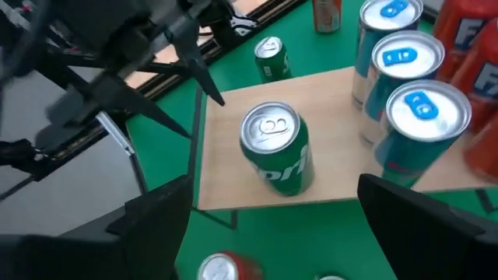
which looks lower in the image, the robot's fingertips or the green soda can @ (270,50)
In the image, the robot's fingertips appear lower than the green soda can @ (270,50).
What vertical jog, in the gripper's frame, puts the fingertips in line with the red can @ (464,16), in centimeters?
For the arm to point straight at the red can @ (464,16), its up/down shift in the gripper's frame is 8.5 cm up.
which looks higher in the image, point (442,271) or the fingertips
In the image, the fingertips appear higher than point (442,271).
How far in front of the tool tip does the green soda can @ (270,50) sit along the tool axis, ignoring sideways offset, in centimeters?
The axial distance from the jaws to the green soda can @ (270,50) is 40.6 cm.
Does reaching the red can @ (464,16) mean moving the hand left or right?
The red can @ (464,16) lies to the gripper's right.
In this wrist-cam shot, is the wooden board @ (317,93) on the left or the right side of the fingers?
Measured against the claw, the wooden board @ (317,93) lies right.
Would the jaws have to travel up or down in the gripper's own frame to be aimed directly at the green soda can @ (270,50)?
In the gripper frame, pointing straight at the green soda can @ (270,50) requires the gripper to move up.
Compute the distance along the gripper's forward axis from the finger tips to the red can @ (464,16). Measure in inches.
Along the tool axis, the red can @ (464,16) sits beyond the tool tip by 6.8 in.
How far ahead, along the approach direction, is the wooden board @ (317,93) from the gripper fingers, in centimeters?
In the gripper's forward direction, the gap from the tips to the wooden board @ (317,93) measures 28.2 cm.
